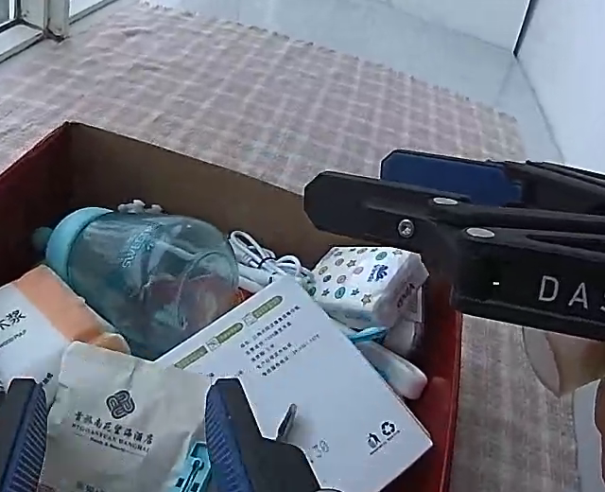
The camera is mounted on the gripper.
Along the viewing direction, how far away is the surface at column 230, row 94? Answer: 27.5 in.
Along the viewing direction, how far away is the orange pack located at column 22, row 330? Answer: 10.7 in.
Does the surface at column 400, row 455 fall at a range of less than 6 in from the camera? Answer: No.
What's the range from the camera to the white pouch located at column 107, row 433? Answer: 9.8 in.
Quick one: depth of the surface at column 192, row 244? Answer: 12.2 in.
